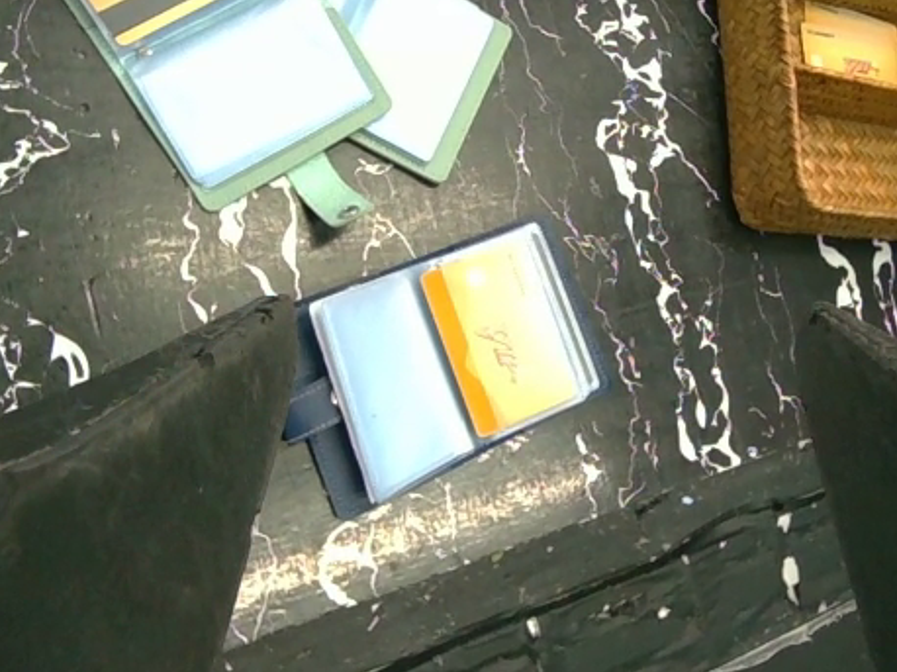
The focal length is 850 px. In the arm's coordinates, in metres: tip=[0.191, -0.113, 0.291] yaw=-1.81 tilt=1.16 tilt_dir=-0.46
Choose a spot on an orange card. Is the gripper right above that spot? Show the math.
Orange card: pixel (488, 300)
Spot straight below the gripper: (278, 377)
Offset right in the picture ≈ 0.097 m
Offset up in the picture ≈ 0.039 m
Picture right, in the arm's axes = (cos(yaw), sin(yaw)) = (cos(-1.81), sin(-1.81)) = (-0.237, -0.972)
Picture up, in the arm's axes = (-sin(yaw), cos(yaw)) = (0.972, -0.237)
Move = offset right × picture right + offset up × picture up = 0.097 × (-0.237, -0.972) + 0.039 × (0.972, -0.237) = (0.015, -0.104) m
Target = tip + move = (0.191, -0.113) + (0.015, -0.104) = (0.206, -0.217) m
Length of the move = √(0.015² + (-0.104)²) = 0.105 m
Lined up (within 0.02 m)? 0.105 ≥ 0.02, so no
